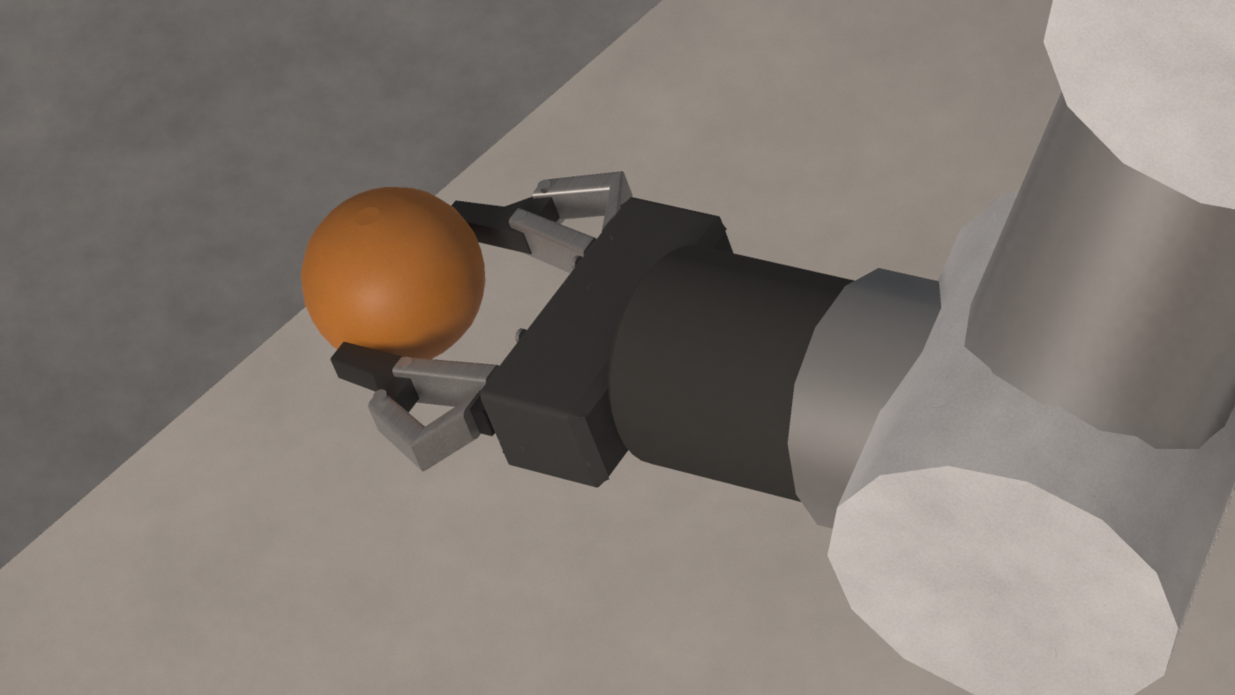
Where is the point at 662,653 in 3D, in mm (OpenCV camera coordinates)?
(17, 115, 1878)

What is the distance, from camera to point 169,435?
198.9cm

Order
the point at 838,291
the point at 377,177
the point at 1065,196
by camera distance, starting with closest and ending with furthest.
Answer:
the point at 1065,196 → the point at 838,291 → the point at 377,177

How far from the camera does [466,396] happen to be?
158.5cm

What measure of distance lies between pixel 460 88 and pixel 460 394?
1.836 m

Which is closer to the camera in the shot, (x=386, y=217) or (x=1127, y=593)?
(x=1127, y=593)

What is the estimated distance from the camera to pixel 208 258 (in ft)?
10.931

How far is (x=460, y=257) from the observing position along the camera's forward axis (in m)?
1.608

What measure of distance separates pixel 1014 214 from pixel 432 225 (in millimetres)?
239

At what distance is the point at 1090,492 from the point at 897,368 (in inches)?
3.42

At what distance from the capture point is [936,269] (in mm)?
1994

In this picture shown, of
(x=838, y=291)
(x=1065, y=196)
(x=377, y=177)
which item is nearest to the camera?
(x=1065, y=196)

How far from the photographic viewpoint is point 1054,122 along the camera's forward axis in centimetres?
141.8

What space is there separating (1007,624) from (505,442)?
187 mm

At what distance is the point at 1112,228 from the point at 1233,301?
4.2 centimetres

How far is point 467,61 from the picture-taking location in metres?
3.428

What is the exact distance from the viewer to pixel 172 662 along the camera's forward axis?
75.11 inches

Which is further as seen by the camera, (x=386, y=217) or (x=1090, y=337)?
(x=386, y=217)

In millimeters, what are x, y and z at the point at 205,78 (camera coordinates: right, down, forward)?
(-283, -185, 3452)

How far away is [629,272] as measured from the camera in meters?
1.578

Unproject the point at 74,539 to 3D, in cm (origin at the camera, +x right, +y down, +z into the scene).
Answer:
(-21.2, 7.5, 195.8)

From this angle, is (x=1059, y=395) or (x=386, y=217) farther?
(x=386, y=217)

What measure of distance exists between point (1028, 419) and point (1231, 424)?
0.075 meters
